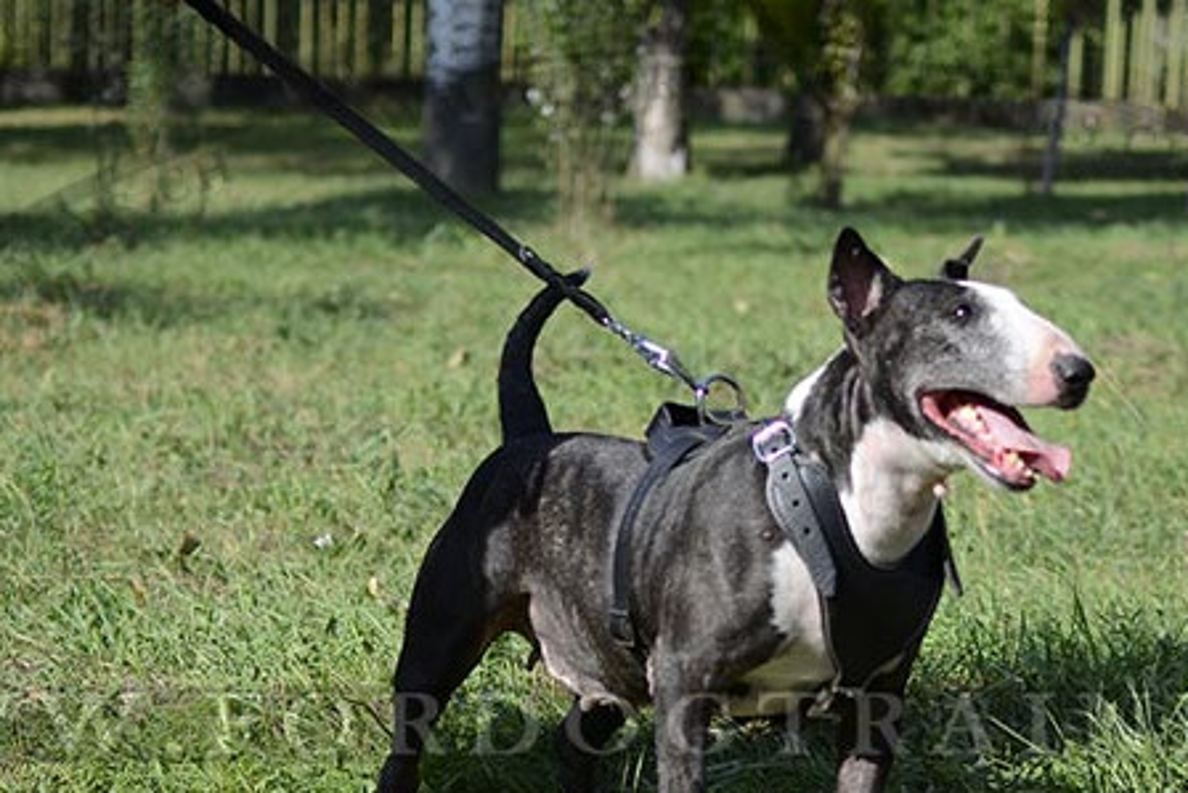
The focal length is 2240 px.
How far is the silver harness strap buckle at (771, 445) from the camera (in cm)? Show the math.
Edge pixels: (753, 452), (793, 430)
Actual size ≈ 8.1 cm
Size in pixels = √((793 − 753)² + (452 − 430)²) = 46 px
Depth = focal length × actual size ÷ size in pixels = 2240 × 8.1 ÷ 46 = 394.4 cm
